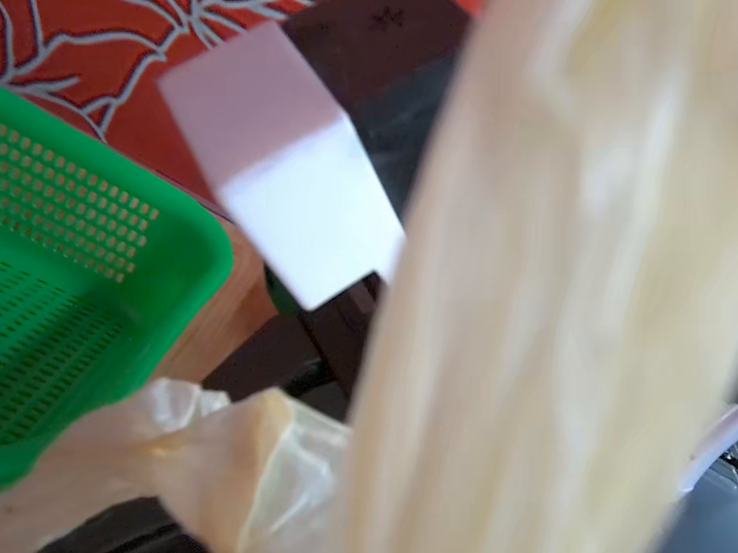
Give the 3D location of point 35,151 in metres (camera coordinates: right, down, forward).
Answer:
(-0.226, -0.080, 0.480)

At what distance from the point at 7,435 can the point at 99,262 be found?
14.9 cm

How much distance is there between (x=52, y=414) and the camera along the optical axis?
416 mm

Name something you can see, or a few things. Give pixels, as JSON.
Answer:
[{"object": "blurred handle", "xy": [541, 363]}]

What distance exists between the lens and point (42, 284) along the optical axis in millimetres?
494

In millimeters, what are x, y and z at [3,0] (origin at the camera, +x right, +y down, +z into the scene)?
(-345, -253, 693)

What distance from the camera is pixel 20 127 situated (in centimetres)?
47.5

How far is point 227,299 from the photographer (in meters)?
0.574

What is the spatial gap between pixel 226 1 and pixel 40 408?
0.418m

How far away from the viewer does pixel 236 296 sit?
58.2cm

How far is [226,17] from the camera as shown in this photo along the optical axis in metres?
0.649

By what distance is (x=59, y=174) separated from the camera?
48.3cm

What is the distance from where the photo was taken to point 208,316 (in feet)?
1.794
